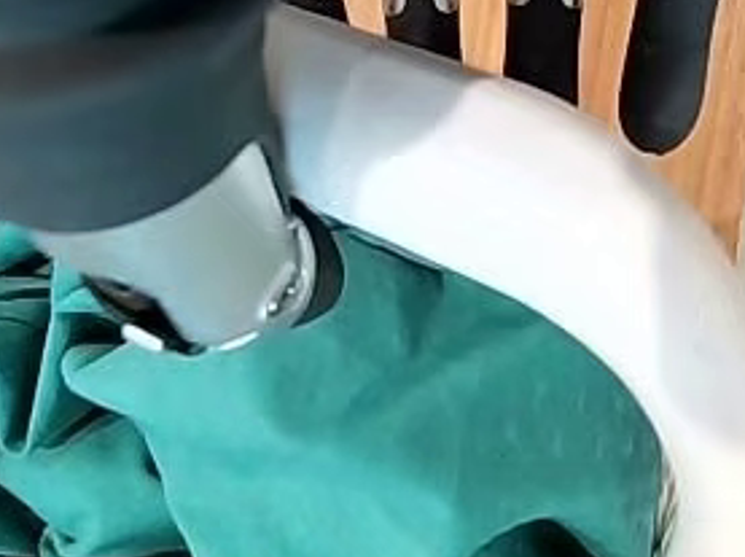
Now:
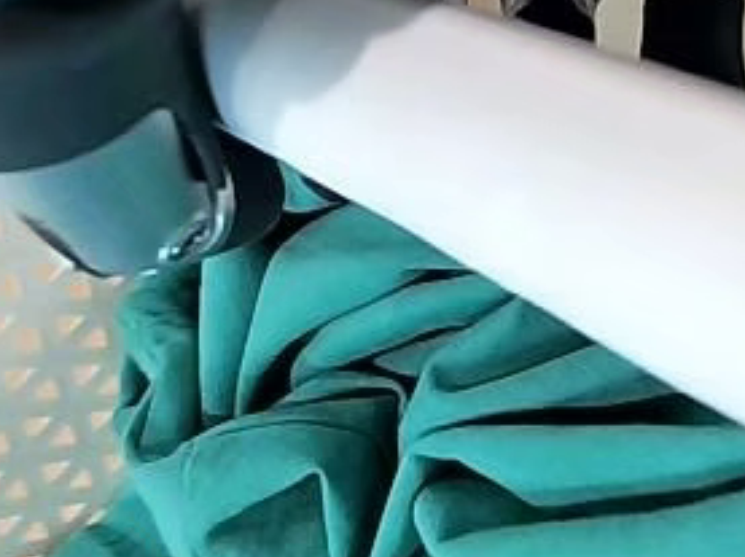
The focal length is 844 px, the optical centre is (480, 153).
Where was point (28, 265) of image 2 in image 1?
out of view
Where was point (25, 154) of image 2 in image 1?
on the gripper
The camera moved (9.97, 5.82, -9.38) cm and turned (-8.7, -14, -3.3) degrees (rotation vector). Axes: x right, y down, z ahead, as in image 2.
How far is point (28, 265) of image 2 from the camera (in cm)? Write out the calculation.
In image 1: out of view, so can't triangulate
Depth ≈ 17.1 cm
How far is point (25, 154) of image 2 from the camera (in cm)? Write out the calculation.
In image 1: it moves with the camera, so can't triangulate
Depth ≈ 6.5 cm
